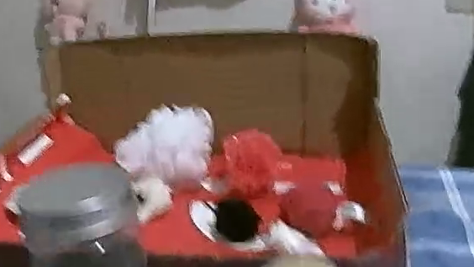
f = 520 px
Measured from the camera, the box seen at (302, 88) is 0.544 meters away.
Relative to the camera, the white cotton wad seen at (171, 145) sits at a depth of 0.470 meters.
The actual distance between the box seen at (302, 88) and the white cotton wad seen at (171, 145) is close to 0.160 meters.
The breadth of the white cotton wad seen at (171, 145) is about 0.085 meters.
